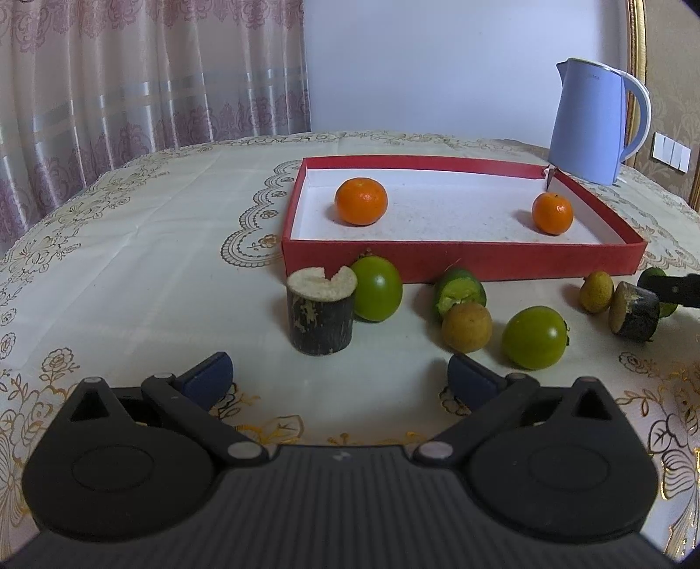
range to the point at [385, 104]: 1088 millimeters.
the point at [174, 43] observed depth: 664 millimeters.
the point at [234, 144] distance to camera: 575 millimeters.
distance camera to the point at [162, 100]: 715 millimeters.
